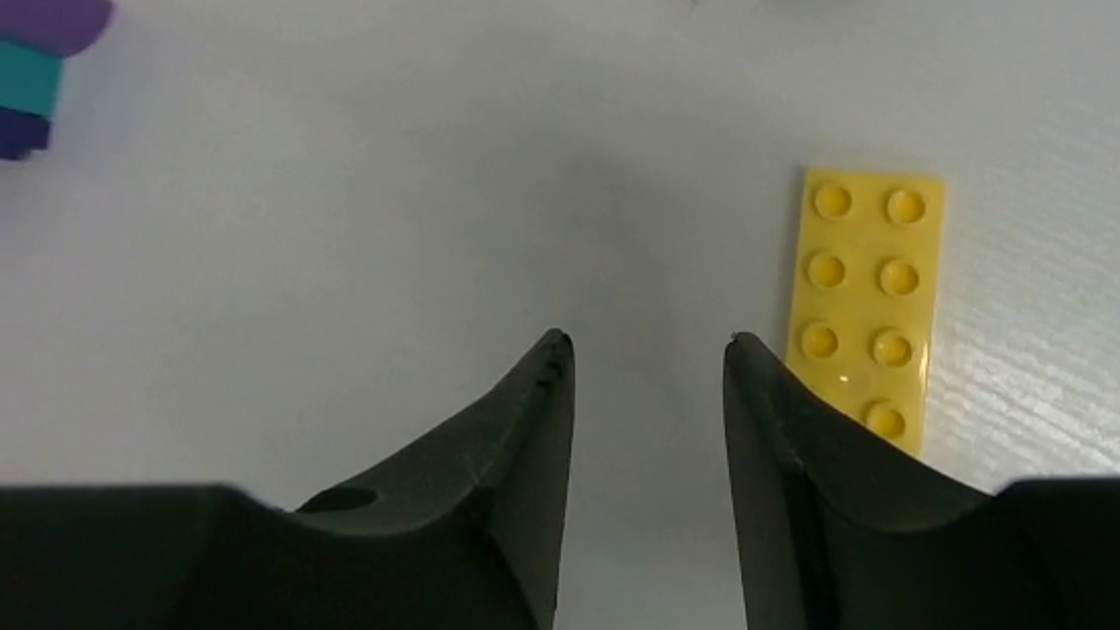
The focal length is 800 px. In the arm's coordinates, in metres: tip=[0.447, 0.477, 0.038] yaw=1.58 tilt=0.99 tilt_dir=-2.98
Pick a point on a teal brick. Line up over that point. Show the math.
Teal brick: pixel (29, 71)
Spot straight below the gripper: (694, 349)
Gap right in the picture ≈ -0.199 m
Gap up in the picture ≈ 0.084 m
Picture right, in the arm's axes = (cos(yaw), sin(yaw)) = (cos(1.58), sin(1.58)) = (-0.009, 1.000)
Picture up, in the arm's axes = (-sin(yaw), cos(yaw)) = (-1.000, -0.009)
Move = gap right · picture right + gap up · picture up = -0.199 · (-0.009, 1.000) + 0.084 · (-1.000, -0.009) = (-0.082, -0.200) m
Target = tip + move = (0.447, 0.477) + (-0.082, -0.200) = (0.365, 0.277) m
Length of the move = √((-0.082)² + (-0.200)²) = 0.216 m
Lined up already (within 0.02 m)? 0.216 ≥ 0.02, so no
